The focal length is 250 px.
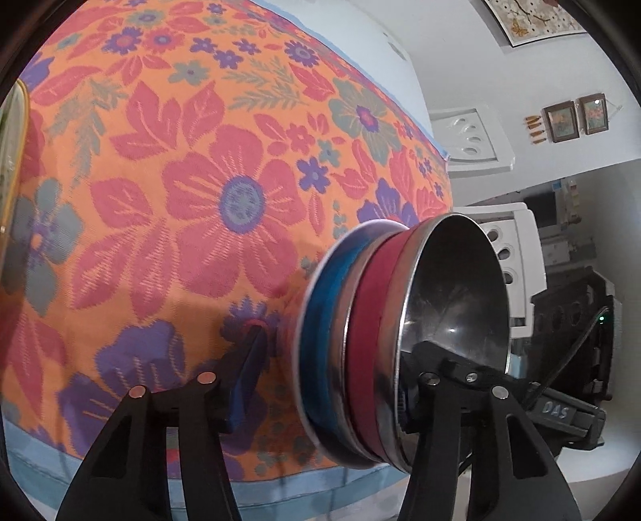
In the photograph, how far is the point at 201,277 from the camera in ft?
0.39

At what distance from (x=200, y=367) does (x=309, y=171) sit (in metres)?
0.15

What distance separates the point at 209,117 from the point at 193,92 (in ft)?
0.09

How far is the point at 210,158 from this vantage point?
130mm

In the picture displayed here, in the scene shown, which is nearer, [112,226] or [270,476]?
[112,226]

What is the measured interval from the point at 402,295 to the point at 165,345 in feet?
0.36

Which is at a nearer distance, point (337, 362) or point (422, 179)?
point (337, 362)

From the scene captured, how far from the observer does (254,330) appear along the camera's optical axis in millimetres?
113

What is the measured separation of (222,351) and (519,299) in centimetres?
63.1

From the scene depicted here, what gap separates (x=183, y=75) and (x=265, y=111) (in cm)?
7.4

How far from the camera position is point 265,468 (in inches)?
4.50

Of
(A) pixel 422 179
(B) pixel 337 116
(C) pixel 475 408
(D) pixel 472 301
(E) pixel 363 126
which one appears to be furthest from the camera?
(A) pixel 422 179

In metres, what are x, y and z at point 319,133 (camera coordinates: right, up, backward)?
(0.001, 0.118, -0.195)

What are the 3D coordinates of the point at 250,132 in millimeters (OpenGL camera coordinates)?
(-47, 96, -151)

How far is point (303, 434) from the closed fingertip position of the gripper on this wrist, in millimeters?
76

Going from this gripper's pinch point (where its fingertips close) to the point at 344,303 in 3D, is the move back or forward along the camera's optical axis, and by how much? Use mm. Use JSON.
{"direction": "back", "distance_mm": 46}

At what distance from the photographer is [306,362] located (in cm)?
8.3

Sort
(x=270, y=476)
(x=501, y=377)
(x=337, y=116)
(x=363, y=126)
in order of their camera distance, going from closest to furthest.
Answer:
(x=501, y=377)
(x=270, y=476)
(x=337, y=116)
(x=363, y=126)

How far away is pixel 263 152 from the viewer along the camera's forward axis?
155 mm

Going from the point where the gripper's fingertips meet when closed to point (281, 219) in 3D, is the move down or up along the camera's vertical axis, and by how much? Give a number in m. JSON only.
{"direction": "up", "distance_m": 0.066}

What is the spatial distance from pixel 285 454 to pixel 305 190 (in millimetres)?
184

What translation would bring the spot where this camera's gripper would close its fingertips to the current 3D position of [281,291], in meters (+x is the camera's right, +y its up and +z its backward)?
(-0.022, 0.020, -0.018)

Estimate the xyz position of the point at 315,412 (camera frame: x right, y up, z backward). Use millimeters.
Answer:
(-1, -55, -81)

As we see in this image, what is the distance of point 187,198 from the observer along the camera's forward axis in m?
0.12

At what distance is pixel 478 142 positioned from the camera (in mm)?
600

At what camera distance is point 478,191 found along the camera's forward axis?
1270 millimetres

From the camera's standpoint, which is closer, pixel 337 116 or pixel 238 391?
pixel 238 391
